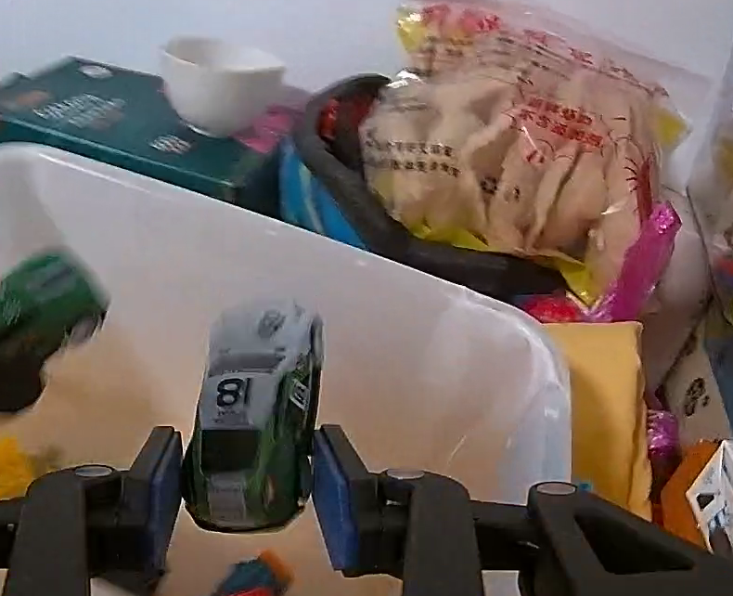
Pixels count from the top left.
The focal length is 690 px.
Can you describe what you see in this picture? A gripper holds a toy car over a white plastic bin containing other items, with a bowl, a box and a clear printed bag behind it.
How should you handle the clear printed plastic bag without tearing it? Grip it gently, avoiding sharp edges.
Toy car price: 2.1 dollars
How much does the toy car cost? 2.1 dollars
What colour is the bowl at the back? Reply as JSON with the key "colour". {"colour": "white"}
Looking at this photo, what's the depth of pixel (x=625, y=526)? 8.3 cm
